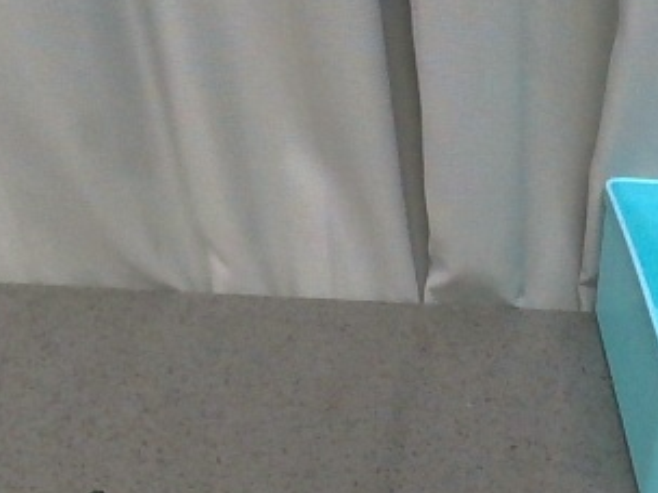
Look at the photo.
I'm trying to figure out how much farther back the spot at column 308, row 347 is than the spot at column 304, row 446. Any idea?
1) 1 inch 2) 2 inches 3) 4 inches 4) 6 inches
3)
Which is the closer of the two, the spot at column 102, row 189 or the spot at column 202, row 409?
1) the spot at column 202, row 409 2) the spot at column 102, row 189
1)
Give me the range from the camera to the spot at column 360, row 327.
1) 9 inches 2) 25 inches 3) 15 inches
2)
How much distance separates the camera from the spot at column 633, row 143?
1) 33 inches 2) 23 inches 3) 48 inches 4) 16 inches
2)
For this image, is the spot at column 340, row 122 less than 54 inches away from the camera?
1) No 2) Yes
2)
